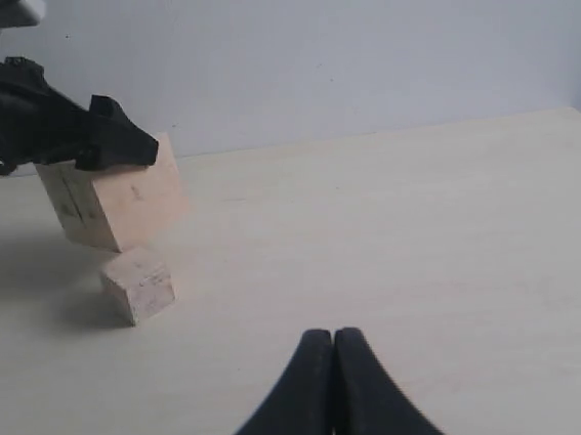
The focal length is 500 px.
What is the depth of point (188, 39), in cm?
59.1
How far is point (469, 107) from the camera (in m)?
0.68
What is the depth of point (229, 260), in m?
0.46
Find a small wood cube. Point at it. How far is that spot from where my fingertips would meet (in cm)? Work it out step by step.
Where the fingertips would meet: pixel (333, 367), depth ≈ 12.0 cm
Small wood cube: pixel (137, 284), depth ≈ 38.0 cm
Forward = object depth − fingertip depth = 38.0 − 12.0 = 26.0 cm
Right of the fingertips ≈ -14.3 cm
Down from the fingertips ≈ 1.0 cm
Distance = √(forward² + right² + down²) = √(26.0² + (-14.3)² + 1.0²) = 29.7 cm
